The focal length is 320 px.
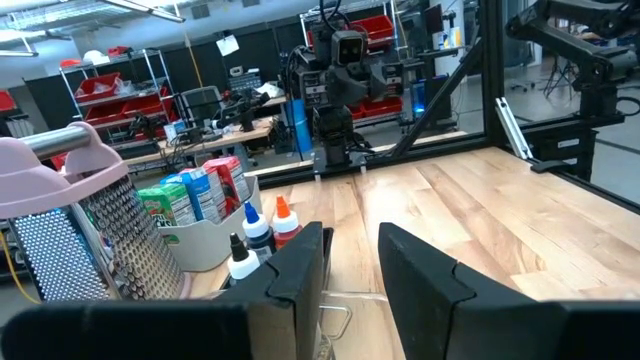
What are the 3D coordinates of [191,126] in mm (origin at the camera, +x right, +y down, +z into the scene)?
(-959, -416, 2361)

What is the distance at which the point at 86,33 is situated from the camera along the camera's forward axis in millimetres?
4490

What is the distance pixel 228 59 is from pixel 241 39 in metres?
0.336

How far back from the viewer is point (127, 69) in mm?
4552

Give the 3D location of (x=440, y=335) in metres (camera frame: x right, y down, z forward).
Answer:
(0.023, 0.030, 0.062)

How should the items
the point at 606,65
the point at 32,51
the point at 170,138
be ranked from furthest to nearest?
the point at 32,51 → the point at 170,138 → the point at 606,65

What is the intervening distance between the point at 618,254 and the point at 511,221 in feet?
0.382

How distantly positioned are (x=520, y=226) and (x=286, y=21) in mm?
4819

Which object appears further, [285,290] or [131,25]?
[131,25]

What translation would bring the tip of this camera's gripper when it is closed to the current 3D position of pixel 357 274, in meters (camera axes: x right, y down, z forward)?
(0.033, 0.095, 0.294)

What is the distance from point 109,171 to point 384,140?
4.059 m

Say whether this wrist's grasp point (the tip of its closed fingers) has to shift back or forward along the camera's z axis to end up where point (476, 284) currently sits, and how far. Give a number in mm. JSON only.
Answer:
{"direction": "back", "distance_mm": 46}

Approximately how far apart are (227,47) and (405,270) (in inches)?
200.73

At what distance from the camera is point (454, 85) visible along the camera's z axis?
70.4 centimetres

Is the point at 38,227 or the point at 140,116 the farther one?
the point at 140,116

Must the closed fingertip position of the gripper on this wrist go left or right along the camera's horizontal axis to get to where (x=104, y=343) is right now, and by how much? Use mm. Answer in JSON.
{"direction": "left", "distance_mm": 34}

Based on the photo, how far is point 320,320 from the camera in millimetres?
342

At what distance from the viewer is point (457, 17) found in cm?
378.3

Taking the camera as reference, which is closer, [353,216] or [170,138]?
[353,216]

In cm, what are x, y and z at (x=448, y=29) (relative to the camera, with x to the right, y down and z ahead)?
(151.4, -185.1, 386.6)

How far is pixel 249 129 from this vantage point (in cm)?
220.3

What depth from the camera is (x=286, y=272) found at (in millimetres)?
70

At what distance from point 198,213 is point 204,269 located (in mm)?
87

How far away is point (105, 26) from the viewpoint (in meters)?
4.476

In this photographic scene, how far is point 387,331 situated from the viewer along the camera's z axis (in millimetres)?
311

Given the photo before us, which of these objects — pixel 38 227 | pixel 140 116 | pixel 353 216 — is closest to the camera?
pixel 38 227

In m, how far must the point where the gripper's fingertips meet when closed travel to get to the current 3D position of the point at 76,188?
0.318
